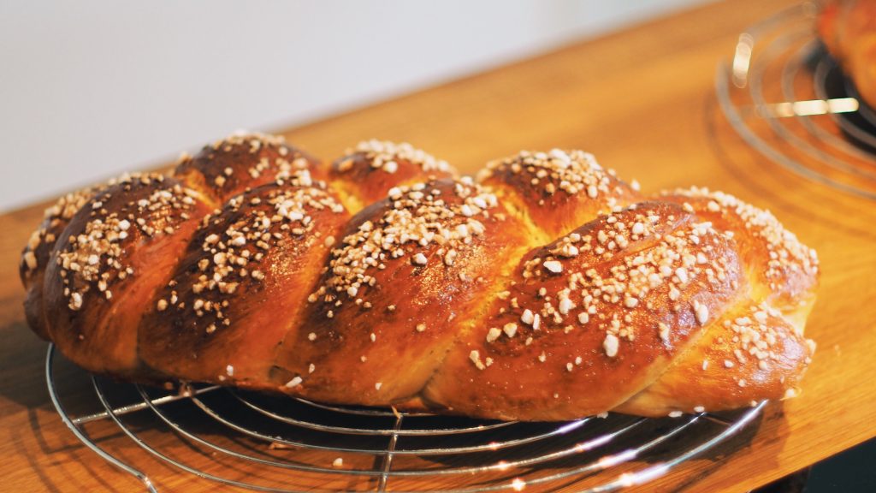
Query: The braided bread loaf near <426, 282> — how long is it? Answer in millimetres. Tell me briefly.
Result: 320mm end to end.
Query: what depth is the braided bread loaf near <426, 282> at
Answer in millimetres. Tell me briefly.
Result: About 492mm.
